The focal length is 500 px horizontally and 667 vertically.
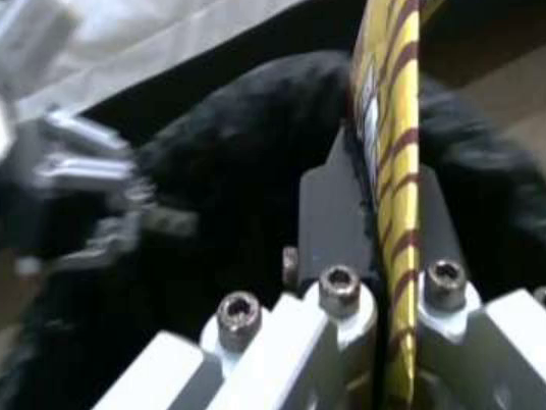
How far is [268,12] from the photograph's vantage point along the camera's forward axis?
669 millimetres

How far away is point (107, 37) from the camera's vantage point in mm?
622

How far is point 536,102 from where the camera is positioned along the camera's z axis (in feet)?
3.309

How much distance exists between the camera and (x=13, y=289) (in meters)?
0.973

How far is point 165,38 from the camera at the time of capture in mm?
643

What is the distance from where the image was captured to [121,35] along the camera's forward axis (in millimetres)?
625

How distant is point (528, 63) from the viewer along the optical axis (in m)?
1.108

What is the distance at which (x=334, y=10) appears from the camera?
75.1 cm
